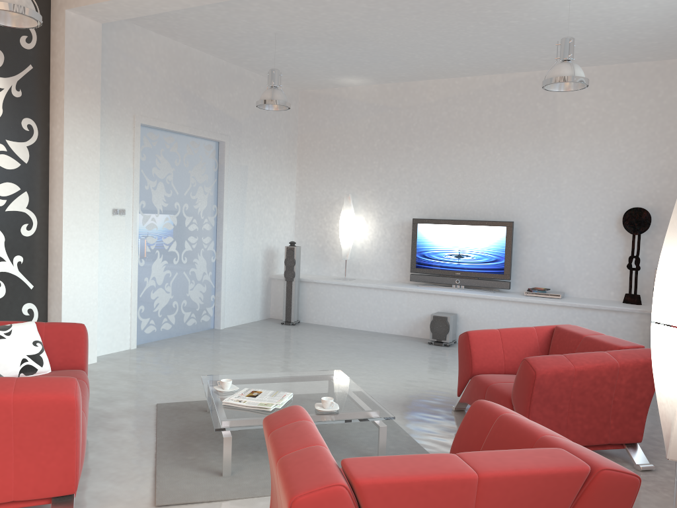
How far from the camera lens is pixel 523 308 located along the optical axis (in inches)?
279

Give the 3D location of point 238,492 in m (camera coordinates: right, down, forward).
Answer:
(-0.54, 1.28, 3.16)

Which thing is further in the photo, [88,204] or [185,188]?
[185,188]

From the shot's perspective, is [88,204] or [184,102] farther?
[184,102]

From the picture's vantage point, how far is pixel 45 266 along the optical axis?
548cm

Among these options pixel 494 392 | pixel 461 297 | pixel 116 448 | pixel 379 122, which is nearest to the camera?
pixel 116 448

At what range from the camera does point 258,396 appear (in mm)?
3823

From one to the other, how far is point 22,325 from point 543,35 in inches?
217

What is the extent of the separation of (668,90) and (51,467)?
7.20 m

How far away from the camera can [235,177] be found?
25.9 ft

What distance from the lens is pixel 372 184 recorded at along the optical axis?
8.63 m

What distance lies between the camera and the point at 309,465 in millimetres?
1843

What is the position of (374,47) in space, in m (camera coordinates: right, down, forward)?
(0.42, -2.38, 6.77)

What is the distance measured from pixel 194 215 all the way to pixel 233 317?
1.56 m

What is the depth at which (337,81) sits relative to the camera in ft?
27.8

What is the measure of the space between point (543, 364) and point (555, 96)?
4.88 m

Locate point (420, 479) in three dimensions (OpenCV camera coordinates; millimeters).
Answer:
(244, 668, 1736)

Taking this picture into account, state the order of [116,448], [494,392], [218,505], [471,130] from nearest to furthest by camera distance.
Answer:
[218,505], [116,448], [494,392], [471,130]

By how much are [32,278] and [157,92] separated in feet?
8.18

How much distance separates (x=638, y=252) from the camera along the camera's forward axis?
6.81 meters

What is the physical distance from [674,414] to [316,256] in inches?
264

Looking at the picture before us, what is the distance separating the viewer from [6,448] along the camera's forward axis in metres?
2.67

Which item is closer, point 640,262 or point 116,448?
point 116,448
